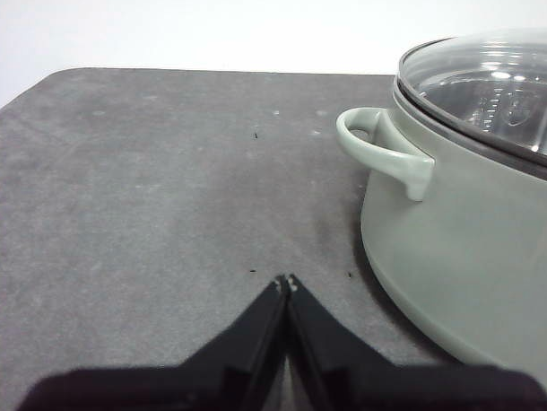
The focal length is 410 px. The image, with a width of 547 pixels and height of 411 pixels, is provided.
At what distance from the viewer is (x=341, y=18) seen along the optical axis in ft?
2.333

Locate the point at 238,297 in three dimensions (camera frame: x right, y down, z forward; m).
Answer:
(-0.025, 0.064, 0.284)

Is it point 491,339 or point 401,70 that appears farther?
point 401,70

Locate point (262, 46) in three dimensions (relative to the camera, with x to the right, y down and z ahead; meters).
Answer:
(-0.020, -0.286, 0.735)

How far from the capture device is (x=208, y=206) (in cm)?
37.6

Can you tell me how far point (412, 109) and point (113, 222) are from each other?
0.851ft

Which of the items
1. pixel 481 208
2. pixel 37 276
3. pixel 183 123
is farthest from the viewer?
pixel 183 123

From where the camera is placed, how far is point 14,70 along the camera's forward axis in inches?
29.35

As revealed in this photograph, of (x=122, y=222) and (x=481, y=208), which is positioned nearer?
(x=481, y=208)

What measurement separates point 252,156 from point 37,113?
0.313 m

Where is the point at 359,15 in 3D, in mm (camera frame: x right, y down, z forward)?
(149, -331, 709)

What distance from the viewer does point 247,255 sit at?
0.320 meters

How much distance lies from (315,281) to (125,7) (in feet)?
2.039

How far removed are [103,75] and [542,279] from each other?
2.335 ft

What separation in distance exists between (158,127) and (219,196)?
0.186 meters

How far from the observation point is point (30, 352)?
24.6cm

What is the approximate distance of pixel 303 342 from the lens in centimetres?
8.8

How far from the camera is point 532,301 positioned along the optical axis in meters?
0.180

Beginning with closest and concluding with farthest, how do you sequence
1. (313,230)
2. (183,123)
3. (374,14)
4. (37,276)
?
(37,276), (313,230), (183,123), (374,14)

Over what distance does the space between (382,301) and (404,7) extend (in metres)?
0.605

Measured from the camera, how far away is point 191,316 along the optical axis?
27.0cm

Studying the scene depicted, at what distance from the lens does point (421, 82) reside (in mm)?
272

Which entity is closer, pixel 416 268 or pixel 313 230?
pixel 416 268
